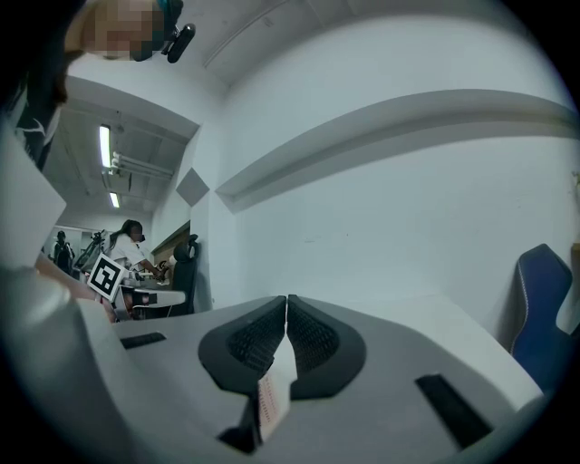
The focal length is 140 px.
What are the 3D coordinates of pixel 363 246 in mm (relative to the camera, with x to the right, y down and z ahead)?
(296, 69, 511)

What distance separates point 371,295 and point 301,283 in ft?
1.057

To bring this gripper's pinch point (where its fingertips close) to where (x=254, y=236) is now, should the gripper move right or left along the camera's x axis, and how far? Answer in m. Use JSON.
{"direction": "left", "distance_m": 0.223}

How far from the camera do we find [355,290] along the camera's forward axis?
50.8 centimetres

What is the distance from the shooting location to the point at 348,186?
56.4 cm

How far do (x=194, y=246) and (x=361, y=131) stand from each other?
1.185 m

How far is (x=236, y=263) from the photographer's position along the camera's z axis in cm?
92.4

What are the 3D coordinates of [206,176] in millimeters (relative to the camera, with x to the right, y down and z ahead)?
(-608, -382, 862)

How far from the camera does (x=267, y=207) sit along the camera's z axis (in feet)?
2.652

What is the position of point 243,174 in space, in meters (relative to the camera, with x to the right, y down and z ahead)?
(-0.284, -0.330, 0.769)

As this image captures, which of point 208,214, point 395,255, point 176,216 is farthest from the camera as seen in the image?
point 176,216

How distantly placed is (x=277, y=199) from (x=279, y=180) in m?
0.117

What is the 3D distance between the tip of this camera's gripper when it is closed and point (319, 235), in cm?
53.3

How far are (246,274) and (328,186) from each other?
728 mm

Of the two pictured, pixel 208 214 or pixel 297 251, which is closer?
pixel 297 251

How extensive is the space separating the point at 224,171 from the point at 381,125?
3.104ft

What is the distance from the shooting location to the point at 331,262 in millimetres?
579

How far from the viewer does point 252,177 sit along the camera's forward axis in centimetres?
81.2

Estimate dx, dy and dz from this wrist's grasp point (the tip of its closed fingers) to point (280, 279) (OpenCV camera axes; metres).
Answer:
(-0.047, 0.221, 0.608)

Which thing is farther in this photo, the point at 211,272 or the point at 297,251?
the point at 211,272

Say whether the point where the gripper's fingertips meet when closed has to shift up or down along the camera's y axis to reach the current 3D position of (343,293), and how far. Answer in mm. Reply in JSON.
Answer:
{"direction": "down", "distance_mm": 222}

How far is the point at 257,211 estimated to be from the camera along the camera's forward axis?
85.4 cm

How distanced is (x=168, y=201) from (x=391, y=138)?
3387mm

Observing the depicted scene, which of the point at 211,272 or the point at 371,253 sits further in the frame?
the point at 211,272

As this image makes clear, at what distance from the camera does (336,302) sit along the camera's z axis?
1.781ft

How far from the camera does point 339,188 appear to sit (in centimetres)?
58.6

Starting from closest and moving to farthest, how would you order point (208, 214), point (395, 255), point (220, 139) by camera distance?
point (395, 255) → point (208, 214) → point (220, 139)
